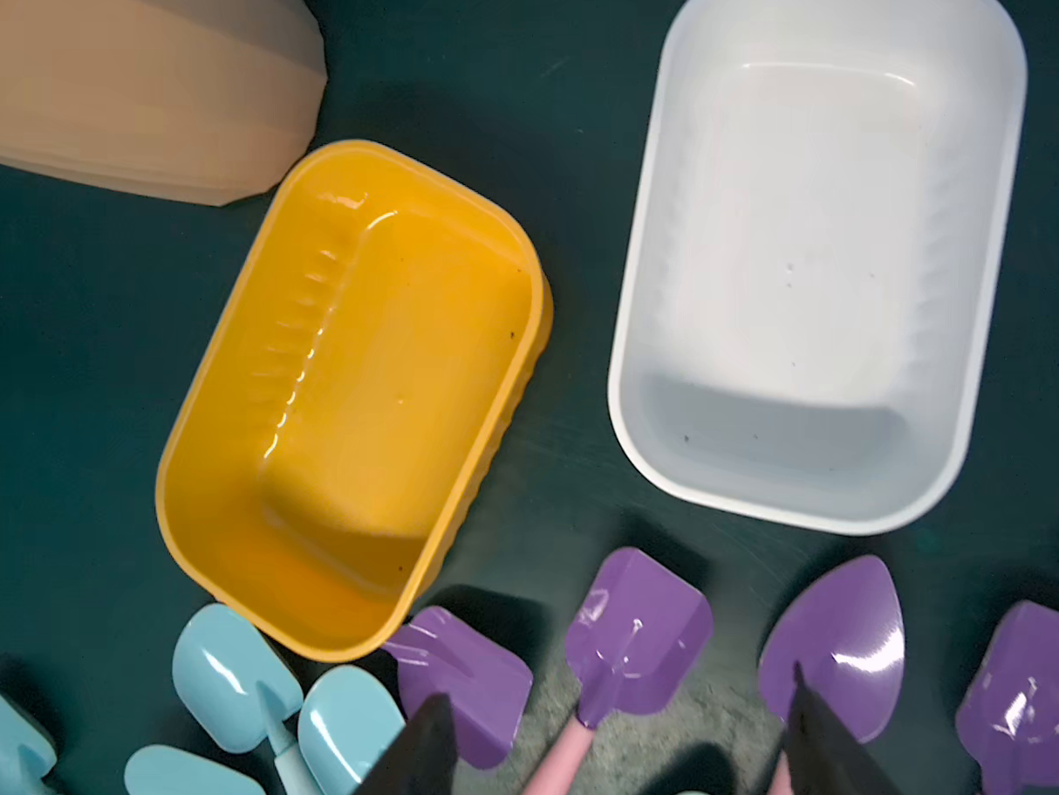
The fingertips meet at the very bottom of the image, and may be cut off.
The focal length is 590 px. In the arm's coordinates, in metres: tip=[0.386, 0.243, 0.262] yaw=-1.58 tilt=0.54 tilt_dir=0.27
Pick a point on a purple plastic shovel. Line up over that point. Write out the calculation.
Purple plastic shovel: pixel (641, 631)
Going straight down, the gripper lands at: (683, 524)
Error right in the picture: about -0.023 m
Error up in the picture: about -0.055 m
Picture right, in the arm's axes = (cos(yaw), sin(yaw)) = (cos(-1.58), sin(-1.58)) = (-0.009, -1.000)
Picture up, in the arm's axes = (-sin(yaw), cos(yaw)) = (1.000, -0.009)
Move = error right * picture right + error up * picture up = -0.023 * (-0.009, -1.000) + (-0.055) * (1.000, -0.009) = (-0.055, 0.023) m
Goal = tip + move = (0.386, 0.243) + (-0.055, 0.023) = (0.331, 0.266) m
Length of the move = sqrt((-0.055)^2 + 0.023^2) = 0.060 m
Lined up already (within 0.02 m)? 0.060 >= 0.02, so no
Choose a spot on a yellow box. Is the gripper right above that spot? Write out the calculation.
Yellow box: pixel (386, 321)
Going straight down, the gripper lands at: (683, 524)
Error right in the picture: about -0.186 m
Error up in the picture: about 0.114 m
Picture right, in the arm's axes = (cos(yaw), sin(yaw)) = (cos(-1.58), sin(-1.58)) = (-0.009, -1.000)
Picture up, in the arm's axes = (-sin(yaw), cos(yaw)) = (1.000, -0.009)
Move = error right * picture right + error up * picture up = -0.186 * (-0.009, -1.000) + 0.114 * (1.000, -0.009) = (0.116, 0.185) m
Goal = tip + move = (0.386, 0.243) + (0.116, 0.185) = (0.502, 0.428) m
Length of the move = sqrt(0.116^2 + 0.185^2) = 0.218 m
Lined up (within 0.02 m)? 0.218 >= 0.02, so no
